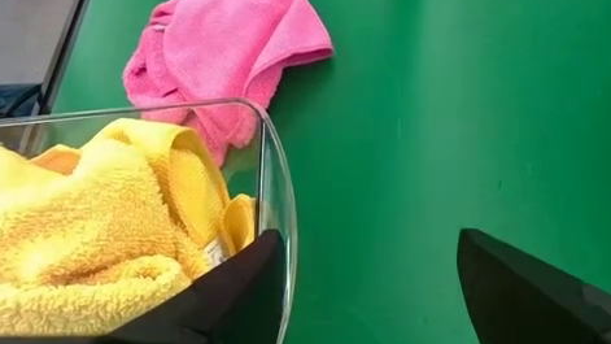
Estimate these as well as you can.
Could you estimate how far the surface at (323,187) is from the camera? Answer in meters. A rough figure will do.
0.31 meters.
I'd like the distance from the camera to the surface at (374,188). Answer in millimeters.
302 millimeters.
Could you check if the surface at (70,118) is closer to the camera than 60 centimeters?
Yes.
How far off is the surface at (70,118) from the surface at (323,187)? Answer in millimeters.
163 millimeters.
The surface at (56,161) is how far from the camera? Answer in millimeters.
226 millimeters.
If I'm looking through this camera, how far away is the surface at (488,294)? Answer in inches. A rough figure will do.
3 inches.
